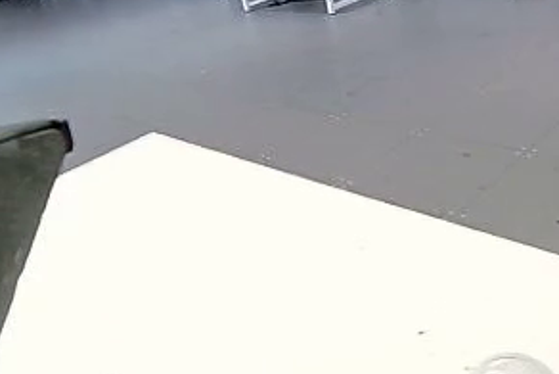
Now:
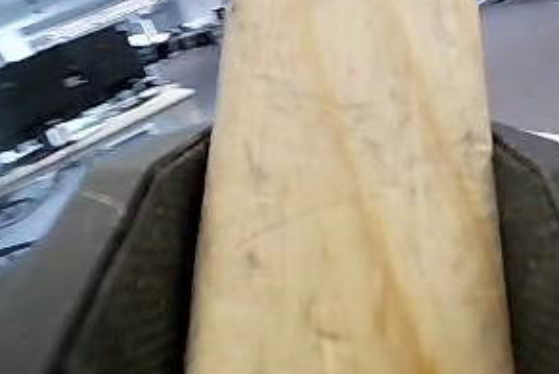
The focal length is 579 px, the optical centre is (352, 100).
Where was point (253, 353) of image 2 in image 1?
out of view
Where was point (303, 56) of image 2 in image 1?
out of view
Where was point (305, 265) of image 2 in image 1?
out of view
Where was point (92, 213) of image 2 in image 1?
on the gripper
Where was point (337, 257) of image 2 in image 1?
out of view
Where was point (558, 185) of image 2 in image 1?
on the gripper
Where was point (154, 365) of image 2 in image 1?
on the gripper
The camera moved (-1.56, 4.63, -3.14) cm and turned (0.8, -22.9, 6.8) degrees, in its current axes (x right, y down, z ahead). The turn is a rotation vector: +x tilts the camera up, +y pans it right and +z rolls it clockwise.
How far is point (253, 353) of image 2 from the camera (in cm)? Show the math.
Same point in image 1: out of view, so can't triangulate
Depth ≈ 6.6 cm
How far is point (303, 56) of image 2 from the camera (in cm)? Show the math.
Same point in image 1: out of view, so can't triangulate
Depth ≈ 8.0 cm
